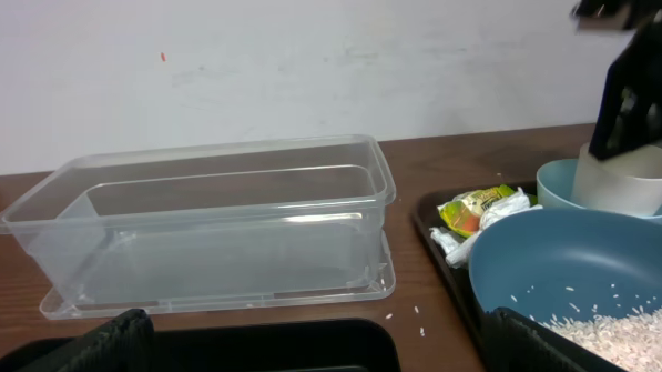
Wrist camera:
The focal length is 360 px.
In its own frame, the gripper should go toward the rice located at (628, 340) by 22.3 centimetres to the right and 12.9 centimetres down.
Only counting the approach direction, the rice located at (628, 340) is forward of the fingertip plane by 11.5 centimetres.
